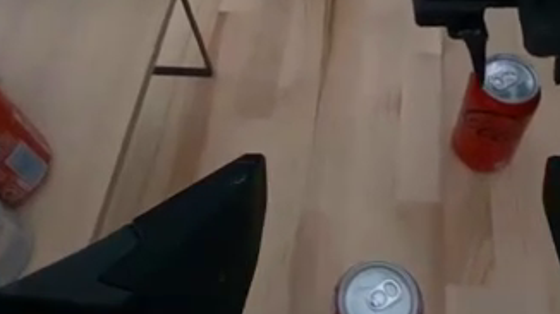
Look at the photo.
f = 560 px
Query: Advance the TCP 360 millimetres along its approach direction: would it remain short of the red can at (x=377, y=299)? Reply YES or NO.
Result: NO
